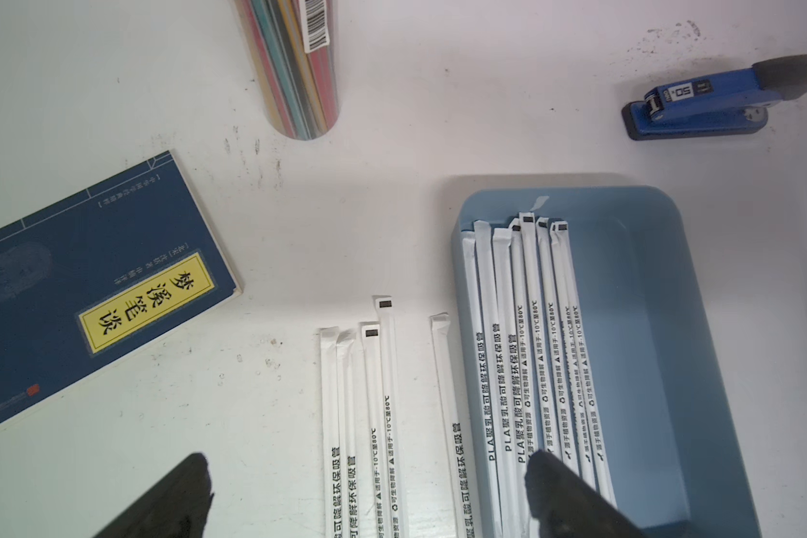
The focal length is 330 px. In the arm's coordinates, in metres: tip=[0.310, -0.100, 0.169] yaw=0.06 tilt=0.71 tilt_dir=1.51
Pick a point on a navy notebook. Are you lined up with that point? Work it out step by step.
Navy notebook: pixel (78, 282)
Where the gripper would land if lowered straight down: (356, 407)
Gap right in the picture: about -0.206 m
Gap up in the picture: about 0.085 m
Picture right, in the arm's axes = (cos(yaw), sin(yaw)) = (cos(0.06), sin(0.06)) = (0.998, 0.060)
Picture up, in the arm's axes = (-sin(yaw), cos(yaw)) = (-0.060, 0.998)
Move = gap right * picture right + gap up * picture up = -0.206 * (0.998, 0.060) + 0.085 * (-0.060, 0.998) = (-0.211, 0.072) m
New position = tip + move = (0.310, -0.100) + (-0.211, 0.072) = (0.099, -0.028) m
Length of the move = sqrt((-0.211)^2 + 0.072^2) = 0.223 m
Lined up (within 0.02 m)? 0.223 >= 0.02, so no
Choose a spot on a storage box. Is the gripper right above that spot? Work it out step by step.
Storage box: pixel (683, 496)
Where the gripper would land if lowered straight down: (356, 407)
Gap right in the picture: about 0.258 m
Gap up in the picture: about -0.065 m
Picture right, in the arm's axes = (cos(yaw), sin(yaw)) = (cos(0.06), sin(0.06)) = (0.998, 0.060)
Picture up, in the arm's axes = (-sin(yaw), cos(yaw)) = (-0.060, 0.998)
Move = gap right * picture right + gap up * picture up = 0.258 * (0.998, 0.060) + (-0.065) * (-0.060, 0.998) = (0.261, -0.049) m
New position = tip + move = (0.310, -0.100) + (0.261, -0.049) = (0.571, -0.149) m
Length of the move = sqrt(0.261^2 + (-0.049)^2) = 0.266 m
Lined up (within 0.02 m)? 0.266 >= 0.02, so no
